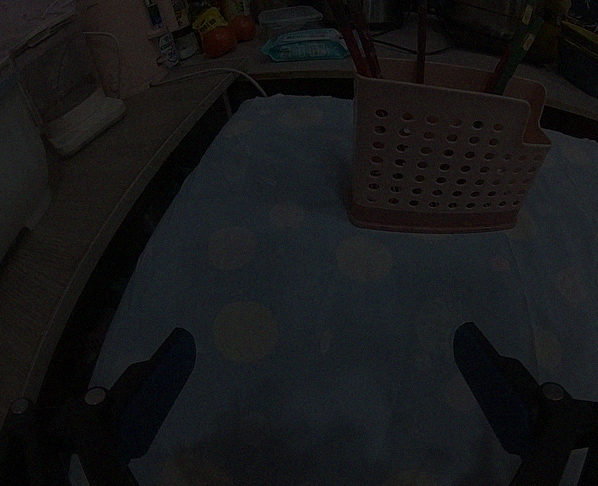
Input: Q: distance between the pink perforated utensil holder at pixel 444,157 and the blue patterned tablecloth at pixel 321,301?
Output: 15.3 cm
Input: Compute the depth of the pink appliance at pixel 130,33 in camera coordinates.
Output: 42.3 cm
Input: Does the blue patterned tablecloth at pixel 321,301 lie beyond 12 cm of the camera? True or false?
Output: True
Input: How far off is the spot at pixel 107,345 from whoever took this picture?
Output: 24.5 cm
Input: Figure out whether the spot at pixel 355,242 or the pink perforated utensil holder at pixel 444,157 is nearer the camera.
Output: The pink perforated utensil holder at pixel 444,157
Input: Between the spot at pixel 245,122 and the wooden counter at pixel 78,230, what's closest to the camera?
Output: The wooden counter at pixel 78,230
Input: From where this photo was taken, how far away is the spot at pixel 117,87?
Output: 47.5 cm
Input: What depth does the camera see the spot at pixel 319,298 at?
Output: 25.5 cm
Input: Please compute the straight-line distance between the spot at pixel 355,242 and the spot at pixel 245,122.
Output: 26.6 cm
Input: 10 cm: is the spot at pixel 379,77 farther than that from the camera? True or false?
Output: True
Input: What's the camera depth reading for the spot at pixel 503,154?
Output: 21.4 cm
